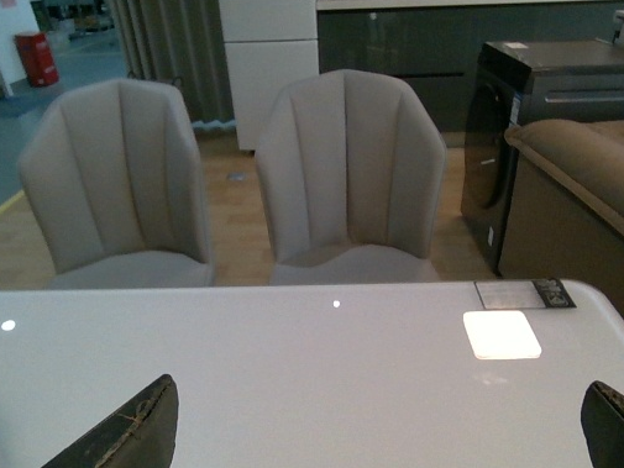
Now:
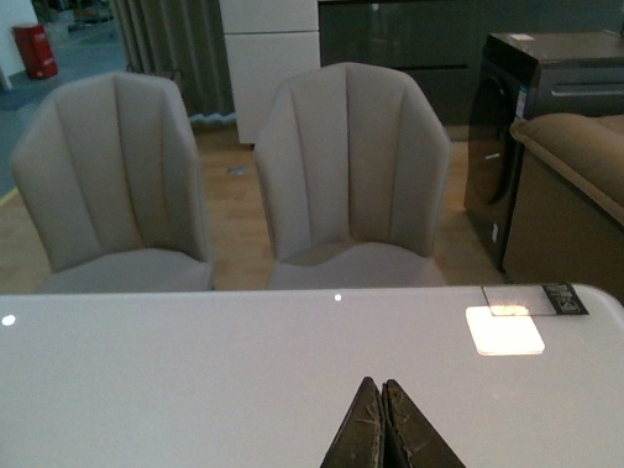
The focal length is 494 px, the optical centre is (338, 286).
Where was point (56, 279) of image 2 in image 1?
[60, 280]
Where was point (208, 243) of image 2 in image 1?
[209, 246]
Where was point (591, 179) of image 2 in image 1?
[582, 183]
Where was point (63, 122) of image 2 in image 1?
[69, 127]
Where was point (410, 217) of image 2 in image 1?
[407, 220]
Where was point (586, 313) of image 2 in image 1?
[574, 306]
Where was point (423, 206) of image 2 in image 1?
[419, 209]
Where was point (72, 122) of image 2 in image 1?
[77, 127]
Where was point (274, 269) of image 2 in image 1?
[274, 270]
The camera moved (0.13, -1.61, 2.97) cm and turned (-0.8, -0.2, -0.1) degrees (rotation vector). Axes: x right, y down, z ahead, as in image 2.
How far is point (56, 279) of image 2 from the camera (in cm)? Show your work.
Same point in image 1: (60, 280)
Lens distortion: small
Without the rotation = (60, 280) rotated by (0.8, 0.2, 0.1) degrees = (62, 273)
Disparity in x = 62 − 56 = 6 px, too small to triangulate
Estimated depth ≈ 125.7 cm
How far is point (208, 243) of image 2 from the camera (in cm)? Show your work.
Same point in image 1: (209, 246)
Lens distortion: small
Without the rotation = (209, 246) rotated by (0.8, 0.2, 0.1) degrees = (211, 239)
Disparity in y = 239 − 243 = -4 px, too small to triangulate
Estimated depth ≈ 130.2 cm
